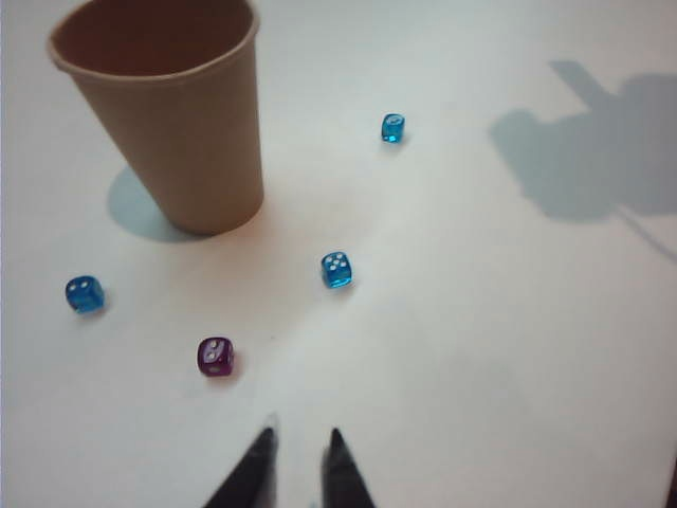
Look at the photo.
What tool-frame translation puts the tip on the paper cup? Left: 2.2 inches / up: 1.5 inches / forward: 4.4 inches.
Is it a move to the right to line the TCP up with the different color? No.
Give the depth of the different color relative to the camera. Around 7.4 inches.
